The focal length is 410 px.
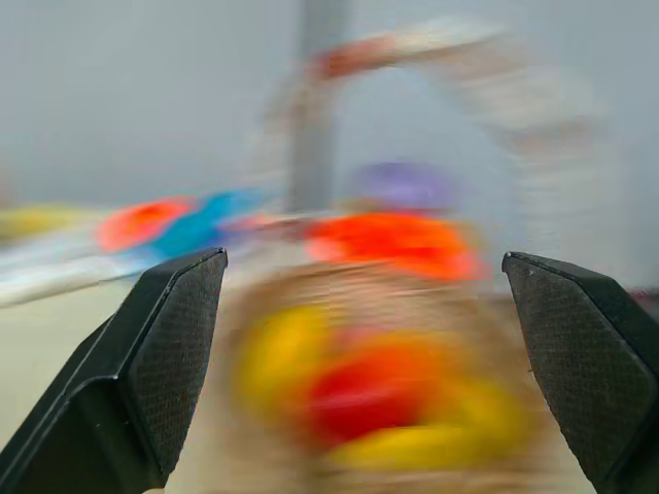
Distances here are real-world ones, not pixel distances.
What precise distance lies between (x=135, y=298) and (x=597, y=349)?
0.254ft

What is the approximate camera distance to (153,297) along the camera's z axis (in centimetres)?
6.8

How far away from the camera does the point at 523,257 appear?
0.097m

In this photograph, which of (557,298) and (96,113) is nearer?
(557,298)

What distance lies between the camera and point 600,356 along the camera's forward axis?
6.5 cm

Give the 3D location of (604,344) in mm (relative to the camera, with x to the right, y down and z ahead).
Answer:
(45, 16, 64)

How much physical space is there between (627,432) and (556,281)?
2.9 cm

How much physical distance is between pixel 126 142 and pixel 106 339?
2.878 feet

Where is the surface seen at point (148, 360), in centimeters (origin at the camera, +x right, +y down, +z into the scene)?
(-2.7, 1.8, 6.2)

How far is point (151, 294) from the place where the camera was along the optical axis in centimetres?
6.9

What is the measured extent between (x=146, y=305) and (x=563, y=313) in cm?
7.6

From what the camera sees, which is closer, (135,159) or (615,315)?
(615,315)

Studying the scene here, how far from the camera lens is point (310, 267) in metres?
0.282

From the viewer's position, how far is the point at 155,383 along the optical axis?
6.4cm

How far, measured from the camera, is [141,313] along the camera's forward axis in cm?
6.5

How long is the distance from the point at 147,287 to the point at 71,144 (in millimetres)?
928

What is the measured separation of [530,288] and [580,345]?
0.85 inches

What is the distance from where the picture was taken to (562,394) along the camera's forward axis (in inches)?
3.02

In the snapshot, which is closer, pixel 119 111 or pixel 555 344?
pixel 555 344

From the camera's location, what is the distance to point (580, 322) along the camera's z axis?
0.071 meters

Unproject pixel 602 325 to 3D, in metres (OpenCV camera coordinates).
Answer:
(0.045, 0.013, 0.065)
